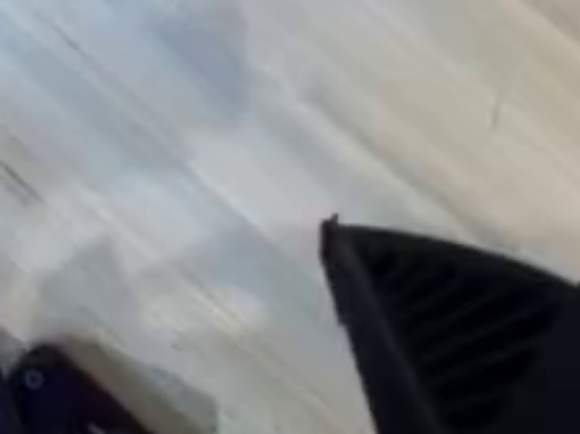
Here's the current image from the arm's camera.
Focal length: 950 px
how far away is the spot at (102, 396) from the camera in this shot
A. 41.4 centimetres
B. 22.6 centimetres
A
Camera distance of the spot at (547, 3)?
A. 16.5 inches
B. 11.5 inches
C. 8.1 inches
A
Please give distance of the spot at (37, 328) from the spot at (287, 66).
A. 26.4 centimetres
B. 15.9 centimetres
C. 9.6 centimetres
B
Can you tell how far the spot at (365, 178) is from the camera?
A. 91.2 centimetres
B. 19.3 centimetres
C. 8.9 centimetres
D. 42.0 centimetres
D
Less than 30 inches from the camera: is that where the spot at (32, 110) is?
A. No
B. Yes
B
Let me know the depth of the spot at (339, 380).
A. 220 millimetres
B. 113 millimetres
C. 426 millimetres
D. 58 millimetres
C
